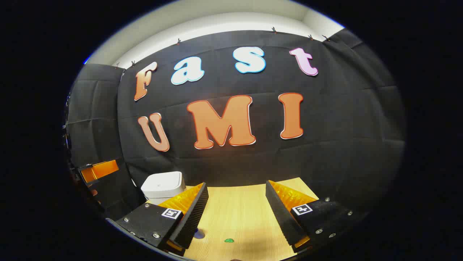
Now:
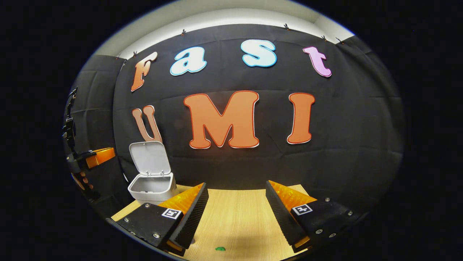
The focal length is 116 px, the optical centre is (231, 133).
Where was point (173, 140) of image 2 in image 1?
[179, 142]
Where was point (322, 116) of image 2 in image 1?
[311, 112]
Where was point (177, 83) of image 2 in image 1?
[179, 92]
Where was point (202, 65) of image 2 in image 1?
[200, 74]
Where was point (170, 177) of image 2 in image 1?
[179, 178]
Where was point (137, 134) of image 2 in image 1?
[144, 140]
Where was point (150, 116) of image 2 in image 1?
[157, 122]
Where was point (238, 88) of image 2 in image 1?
[233, 93]
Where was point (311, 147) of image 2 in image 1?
[304, 140]
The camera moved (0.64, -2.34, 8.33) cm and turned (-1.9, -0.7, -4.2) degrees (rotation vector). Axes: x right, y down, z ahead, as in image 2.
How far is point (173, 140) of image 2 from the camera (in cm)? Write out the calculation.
In image 1: (179, 142)
Lens distortion: too large to triangulate
Depth ≈ 62.8 cm
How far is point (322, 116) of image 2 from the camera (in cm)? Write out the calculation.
In image 1: (311, 112)
Lens distortion: too large to triangulate
Depth ≈ 53.5 cm
